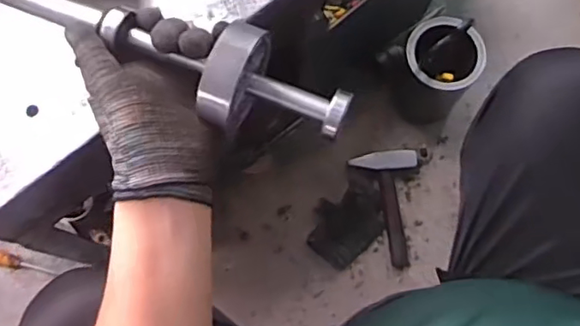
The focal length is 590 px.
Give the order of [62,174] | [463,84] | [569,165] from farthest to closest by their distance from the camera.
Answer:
[463,84] > [62,174] > [569,165]

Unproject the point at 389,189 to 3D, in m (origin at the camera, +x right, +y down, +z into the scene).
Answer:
(0.169, 0.045, 1.012)

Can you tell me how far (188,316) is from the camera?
1.411 feet

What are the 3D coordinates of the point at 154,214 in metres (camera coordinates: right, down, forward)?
(-0.095, 0.036, 0.409)

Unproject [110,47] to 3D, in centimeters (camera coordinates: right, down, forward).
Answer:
(-13.2, -8.5, 42.6)

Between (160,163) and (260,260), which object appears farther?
(260,260)

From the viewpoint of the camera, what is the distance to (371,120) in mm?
1034

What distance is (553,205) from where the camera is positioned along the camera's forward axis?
0.57 metres

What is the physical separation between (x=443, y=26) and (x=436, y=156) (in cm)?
26.0

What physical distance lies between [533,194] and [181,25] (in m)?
0.37

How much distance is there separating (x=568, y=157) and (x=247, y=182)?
565mm

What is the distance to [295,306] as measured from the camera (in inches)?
38.15

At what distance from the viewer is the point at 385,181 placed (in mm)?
1011

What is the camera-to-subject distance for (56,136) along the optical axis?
580 mm

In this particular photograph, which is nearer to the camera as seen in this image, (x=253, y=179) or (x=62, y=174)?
(x=62, y=174)

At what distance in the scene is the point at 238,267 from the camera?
99.0 centimetres

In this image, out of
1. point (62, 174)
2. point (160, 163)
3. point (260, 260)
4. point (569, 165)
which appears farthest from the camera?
point (260, 260)

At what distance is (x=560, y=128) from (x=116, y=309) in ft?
1.39

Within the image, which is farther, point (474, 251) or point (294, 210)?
point (294, 210)

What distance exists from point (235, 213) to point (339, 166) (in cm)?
19.6

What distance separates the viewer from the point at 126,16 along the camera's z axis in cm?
43.1

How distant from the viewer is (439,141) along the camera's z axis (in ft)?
3.50

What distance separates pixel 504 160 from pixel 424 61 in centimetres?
34.1
